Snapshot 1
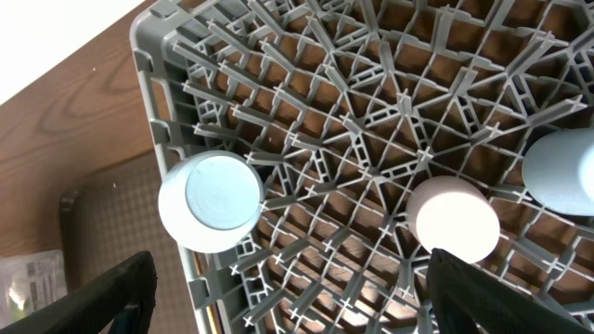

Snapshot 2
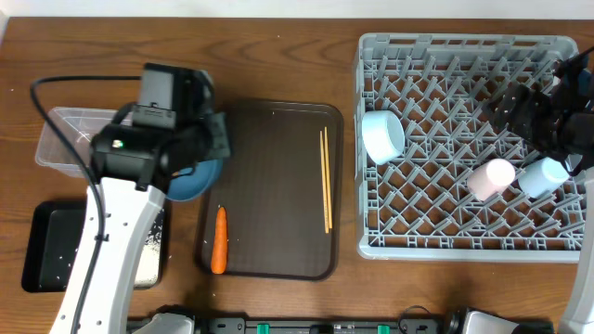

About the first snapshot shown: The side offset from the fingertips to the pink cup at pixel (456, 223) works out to 12 centimetres right.
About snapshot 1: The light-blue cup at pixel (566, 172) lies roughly 23 centimetres from the fingertips.
